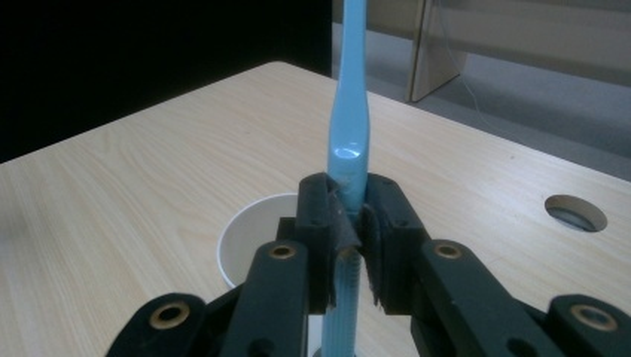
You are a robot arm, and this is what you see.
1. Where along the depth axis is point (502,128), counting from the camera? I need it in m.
1.368m
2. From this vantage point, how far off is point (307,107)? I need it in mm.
474mm
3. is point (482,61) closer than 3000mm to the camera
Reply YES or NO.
YES
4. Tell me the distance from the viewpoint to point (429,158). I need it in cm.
37.1cm
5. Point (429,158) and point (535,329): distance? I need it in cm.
33.9cm
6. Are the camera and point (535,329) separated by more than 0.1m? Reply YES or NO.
NO
